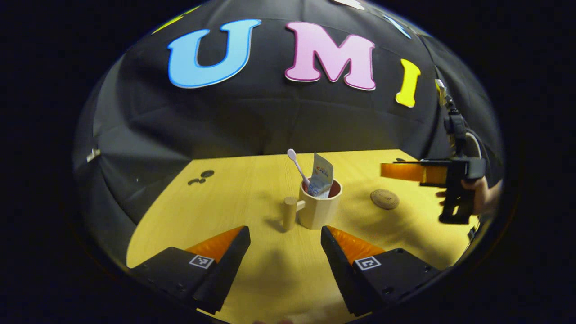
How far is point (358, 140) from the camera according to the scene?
51.4cm

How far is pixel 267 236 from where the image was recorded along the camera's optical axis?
261mm

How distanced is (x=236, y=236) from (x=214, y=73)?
16.64 inches

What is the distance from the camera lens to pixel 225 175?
440mm

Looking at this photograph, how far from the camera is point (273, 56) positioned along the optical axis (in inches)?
11.09

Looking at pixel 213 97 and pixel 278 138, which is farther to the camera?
pixel 278 138

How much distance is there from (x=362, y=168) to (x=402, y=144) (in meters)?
0.351

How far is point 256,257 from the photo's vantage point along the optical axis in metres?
0.215

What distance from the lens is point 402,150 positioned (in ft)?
1.878

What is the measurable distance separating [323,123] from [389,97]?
0.990ft

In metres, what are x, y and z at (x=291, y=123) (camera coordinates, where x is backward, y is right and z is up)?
(-0.440, 0.012, 0.152)

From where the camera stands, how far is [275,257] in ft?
0.712

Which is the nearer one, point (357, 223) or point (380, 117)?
point (357, 223)

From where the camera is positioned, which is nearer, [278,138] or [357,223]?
[357,223]

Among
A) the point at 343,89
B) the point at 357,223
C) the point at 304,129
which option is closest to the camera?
the point at 357,223

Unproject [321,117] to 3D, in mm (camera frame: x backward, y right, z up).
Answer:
(-433, 111, 176)

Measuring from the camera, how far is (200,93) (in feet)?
1.044

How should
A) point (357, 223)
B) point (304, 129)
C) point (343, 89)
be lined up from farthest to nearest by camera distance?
point (304, 129) → point (343, 89) → point (357, 223)

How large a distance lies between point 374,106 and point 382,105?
0.138 ft

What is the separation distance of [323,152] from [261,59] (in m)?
0.428

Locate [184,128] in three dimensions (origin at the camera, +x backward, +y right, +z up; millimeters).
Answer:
(-385, -351, 140)

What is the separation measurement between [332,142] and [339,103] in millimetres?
171

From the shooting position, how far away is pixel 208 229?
26.2 centimetres
